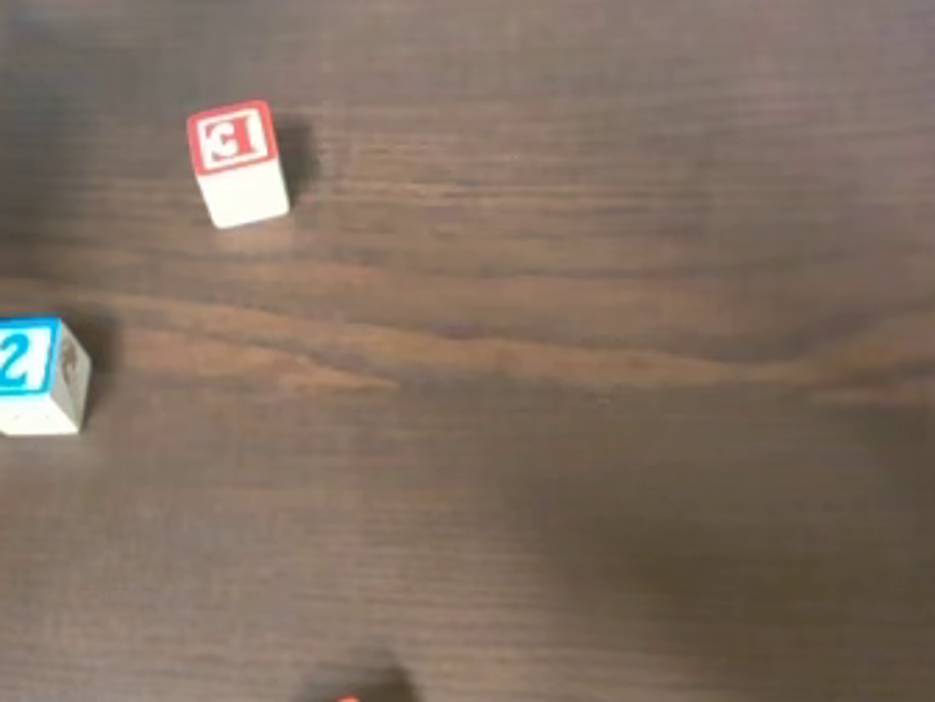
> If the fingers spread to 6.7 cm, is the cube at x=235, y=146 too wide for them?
No
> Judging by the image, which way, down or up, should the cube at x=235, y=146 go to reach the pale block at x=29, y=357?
Down
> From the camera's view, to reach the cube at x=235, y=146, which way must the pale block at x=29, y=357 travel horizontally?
Right
